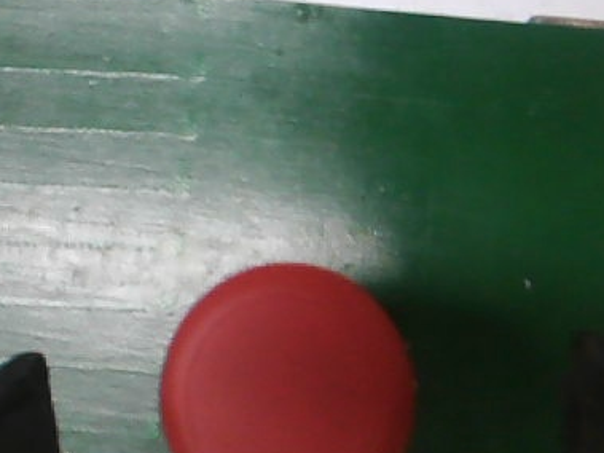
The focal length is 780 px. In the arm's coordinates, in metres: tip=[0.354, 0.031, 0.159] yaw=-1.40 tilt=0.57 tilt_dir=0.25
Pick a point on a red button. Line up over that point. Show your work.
Red button: at (290, 380)
Spot straight below the gripper: (321, 406)
Error right in the picture ≈ -0.004 m
Error up in the picture ≈ 0.004 m
Picture right, in the arm's axes = (cos(yaw), sin(yaw)) = (cos(-1.40), sin(-1.40)) = (0.170, -0.985)
Picture up, in the arm's axes = (-sin(yaw), cos(yaw)) = (0.985, 0.170)
Move = error right × picture right + error up × picture up = -0.004 × (0.170, -0.985) + 0.004 × (0.985, 0.170) = (0.003, 0.005) m
Goal = tip + move = (0.354, 0.031) + (0.003, 0.005) = (0.357, 0.036) m
Length of the move = √(0.003² + 0.005²) = 0.006 m
Lined up to begin with (within 0.02 m)? 0.006 < 0.02, so yes
